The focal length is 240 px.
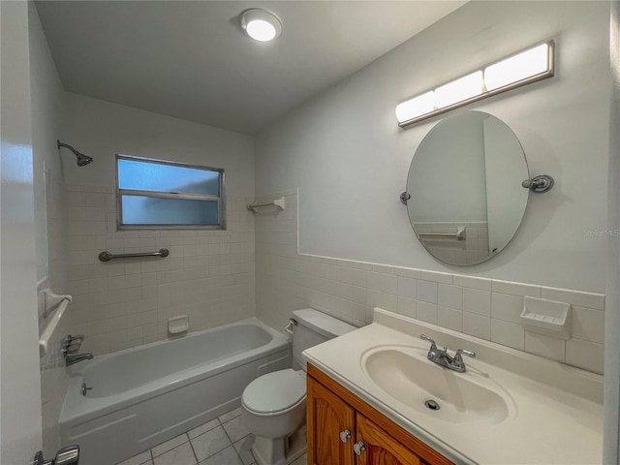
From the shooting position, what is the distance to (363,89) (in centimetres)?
157

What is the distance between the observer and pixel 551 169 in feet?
2.99

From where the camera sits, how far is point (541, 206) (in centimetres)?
93

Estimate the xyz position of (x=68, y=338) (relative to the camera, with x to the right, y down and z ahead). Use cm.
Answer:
(-159, 70, 161)

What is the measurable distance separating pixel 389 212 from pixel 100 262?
2287 millimetres

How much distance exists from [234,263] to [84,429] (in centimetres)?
158

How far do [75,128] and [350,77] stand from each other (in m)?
2.12

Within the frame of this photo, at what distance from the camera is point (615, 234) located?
34 centimetres

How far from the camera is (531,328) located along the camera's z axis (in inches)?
37.1

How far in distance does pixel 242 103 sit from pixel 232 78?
0.33m

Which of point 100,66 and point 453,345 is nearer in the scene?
point 453,345

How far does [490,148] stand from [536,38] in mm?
409

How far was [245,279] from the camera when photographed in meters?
2.77

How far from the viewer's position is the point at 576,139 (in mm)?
861

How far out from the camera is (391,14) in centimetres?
117

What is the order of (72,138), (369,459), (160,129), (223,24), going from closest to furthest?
(369,459) < (223,24) < (72,138) < (160,129)

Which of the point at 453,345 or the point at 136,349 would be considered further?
the point at 136,349

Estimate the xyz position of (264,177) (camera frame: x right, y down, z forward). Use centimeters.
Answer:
(-48, -58, 260)

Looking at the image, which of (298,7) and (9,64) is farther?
(298,7)

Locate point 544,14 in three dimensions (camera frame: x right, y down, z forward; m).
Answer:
(0.88, -0.82, 0.91)

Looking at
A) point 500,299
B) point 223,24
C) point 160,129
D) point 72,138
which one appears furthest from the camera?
point 160,129

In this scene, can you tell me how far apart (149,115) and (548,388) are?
10.2 feet

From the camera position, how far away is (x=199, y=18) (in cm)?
121
